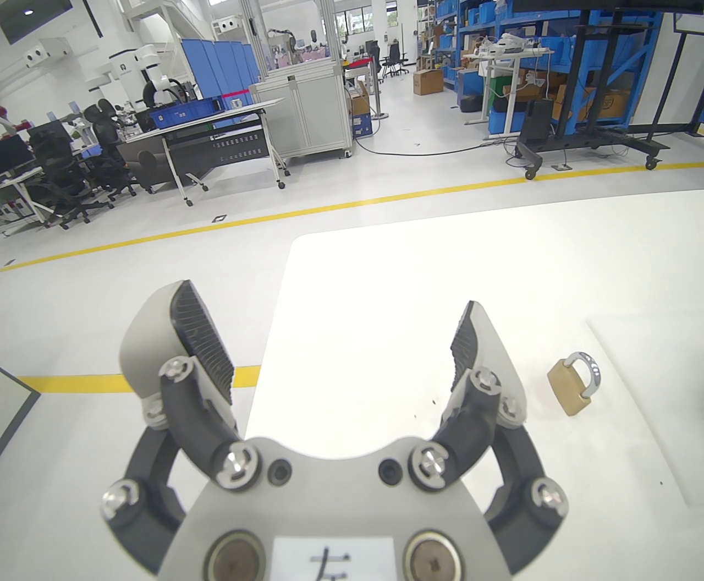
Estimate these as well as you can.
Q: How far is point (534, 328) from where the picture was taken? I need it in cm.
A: 30.9 cm from the camera.
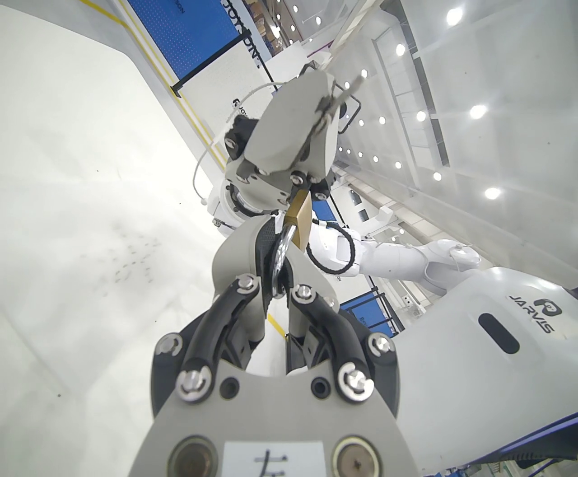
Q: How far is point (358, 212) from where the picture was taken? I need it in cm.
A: 759.8 cm from the camera.
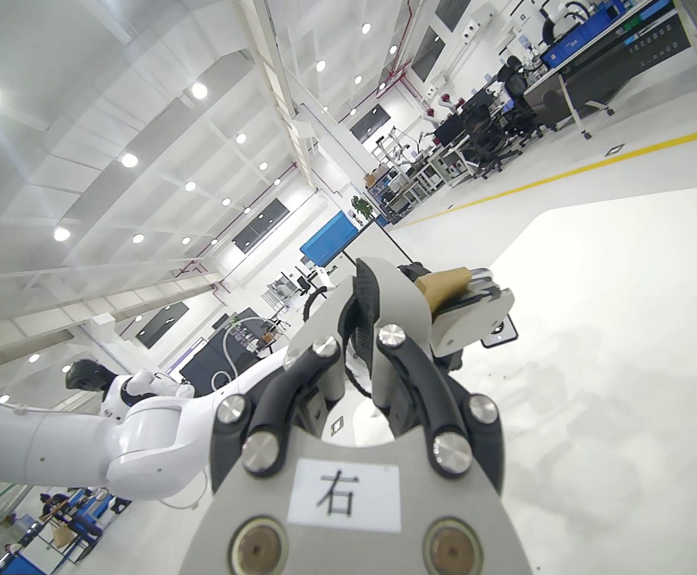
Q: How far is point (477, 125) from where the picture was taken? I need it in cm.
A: 384.3 cm from the camera.
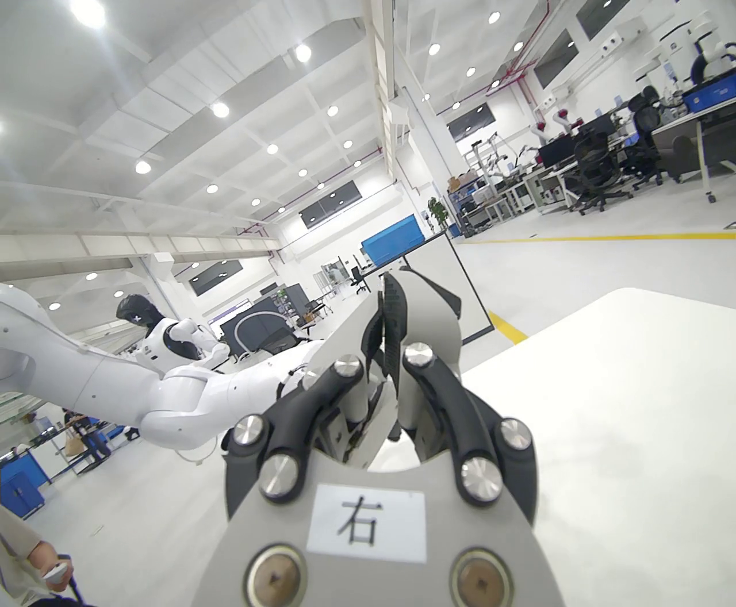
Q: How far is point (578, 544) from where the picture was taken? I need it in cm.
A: 21.0 cm from the camera.
